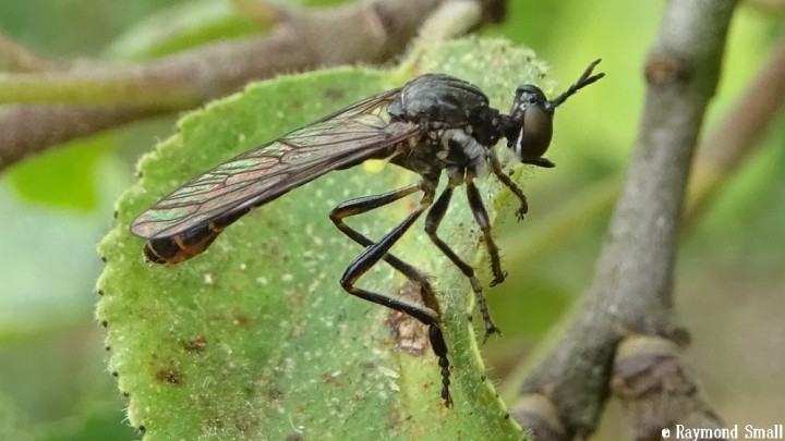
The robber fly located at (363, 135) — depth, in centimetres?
It's about 4 centimetres away.
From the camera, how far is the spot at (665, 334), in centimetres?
Around 4 centimetres.
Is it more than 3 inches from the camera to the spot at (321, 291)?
No.
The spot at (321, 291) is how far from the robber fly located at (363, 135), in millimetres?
About 6 millimetres apart.
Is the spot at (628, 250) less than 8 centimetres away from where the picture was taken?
Yes.
